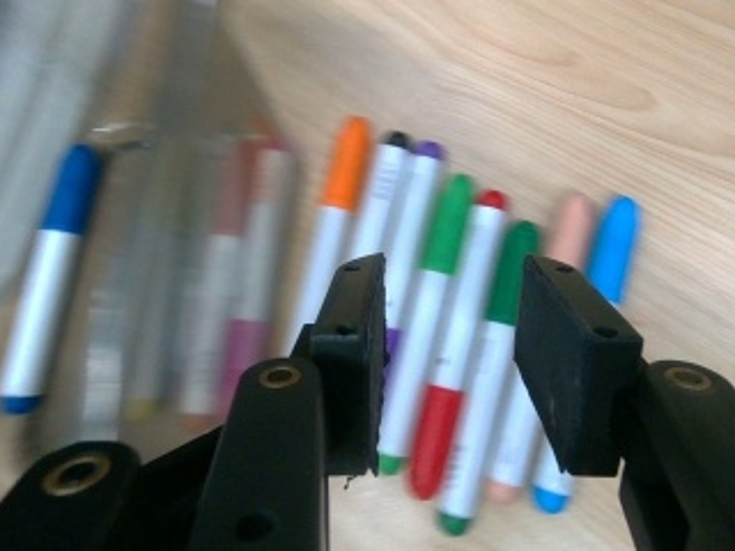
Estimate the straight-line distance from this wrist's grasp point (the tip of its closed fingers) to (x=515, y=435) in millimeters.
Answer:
116

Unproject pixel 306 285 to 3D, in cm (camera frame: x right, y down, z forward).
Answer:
(-2.7, 0.5, 23.0)

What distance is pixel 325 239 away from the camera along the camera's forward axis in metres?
0.232

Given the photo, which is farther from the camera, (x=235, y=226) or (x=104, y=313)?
(x=104, y=313)

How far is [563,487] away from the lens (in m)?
0.194

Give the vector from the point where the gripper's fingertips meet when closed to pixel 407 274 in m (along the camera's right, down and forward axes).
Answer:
(0.001, -0.007, 0.112)

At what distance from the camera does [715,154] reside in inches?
8.49

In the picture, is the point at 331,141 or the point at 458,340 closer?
the point at 458,340

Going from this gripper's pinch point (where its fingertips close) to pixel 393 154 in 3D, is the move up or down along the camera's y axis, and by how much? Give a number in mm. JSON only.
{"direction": "up", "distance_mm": 62}

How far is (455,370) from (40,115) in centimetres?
26.1

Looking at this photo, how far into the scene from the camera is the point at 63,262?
0.261m

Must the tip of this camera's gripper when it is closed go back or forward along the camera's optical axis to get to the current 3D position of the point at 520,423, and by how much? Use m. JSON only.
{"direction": "forward", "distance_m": 0.090}

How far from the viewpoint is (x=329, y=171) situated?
238mm

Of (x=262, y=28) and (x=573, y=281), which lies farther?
(x=262, y=28)

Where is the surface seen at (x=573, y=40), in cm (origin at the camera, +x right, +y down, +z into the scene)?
(10.2, -11.6, 23.8)

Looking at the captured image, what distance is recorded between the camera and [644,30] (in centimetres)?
23.2

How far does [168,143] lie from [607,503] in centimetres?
27.4

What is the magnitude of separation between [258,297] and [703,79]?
23.1 cm

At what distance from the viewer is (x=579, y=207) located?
20.9 cm

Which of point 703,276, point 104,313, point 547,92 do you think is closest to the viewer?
point 703,276

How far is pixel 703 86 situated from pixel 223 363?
25.6 centimetres

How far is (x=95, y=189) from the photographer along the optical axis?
273mm

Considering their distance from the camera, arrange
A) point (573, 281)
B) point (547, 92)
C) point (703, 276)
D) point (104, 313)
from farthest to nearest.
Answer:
point (104, 313), point (547, 92), point (703, 276), point (573, 281)

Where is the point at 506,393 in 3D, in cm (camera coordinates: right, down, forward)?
(5.9, 5.0, 20.8)

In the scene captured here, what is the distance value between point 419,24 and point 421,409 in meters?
0.193

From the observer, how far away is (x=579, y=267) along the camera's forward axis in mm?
210

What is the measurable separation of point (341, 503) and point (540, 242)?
14.9 cm
